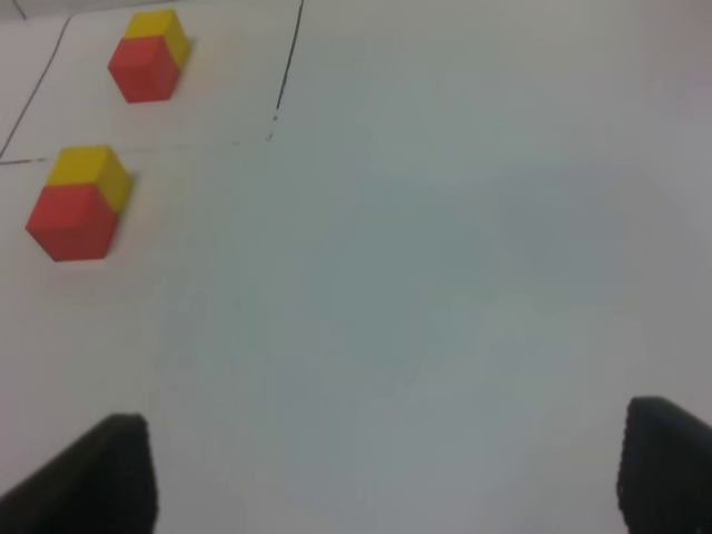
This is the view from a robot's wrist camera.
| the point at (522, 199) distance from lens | 464 mm. |
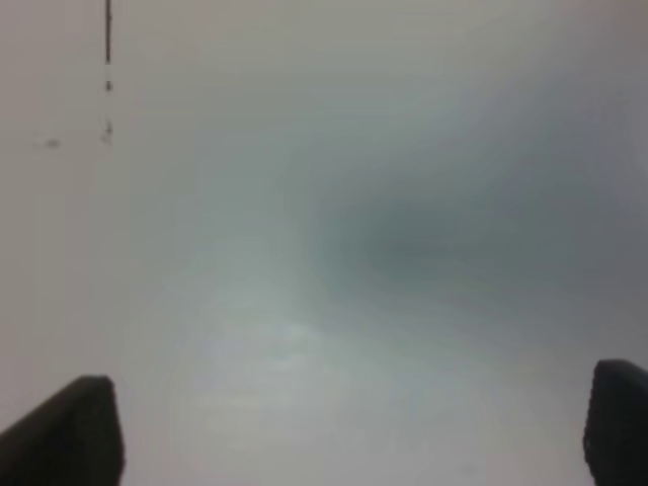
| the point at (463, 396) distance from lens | 273 mm. |
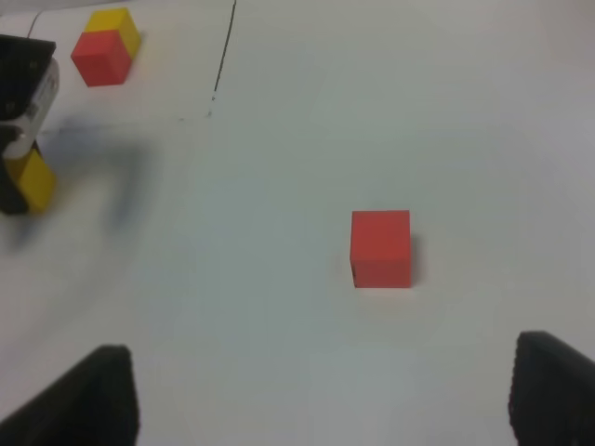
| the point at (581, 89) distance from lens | 495 mm. |
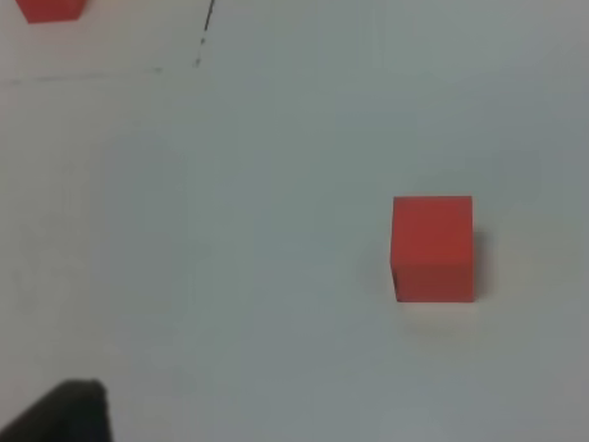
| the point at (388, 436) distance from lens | 360 mm. |
